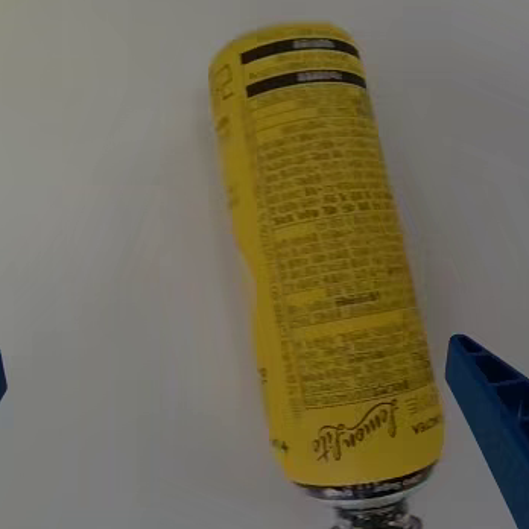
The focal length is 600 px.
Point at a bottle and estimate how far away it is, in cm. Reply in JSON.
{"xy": [350, 392], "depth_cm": 19.2}
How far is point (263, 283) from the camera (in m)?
0.211
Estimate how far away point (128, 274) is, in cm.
27.1
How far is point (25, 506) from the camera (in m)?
0.257
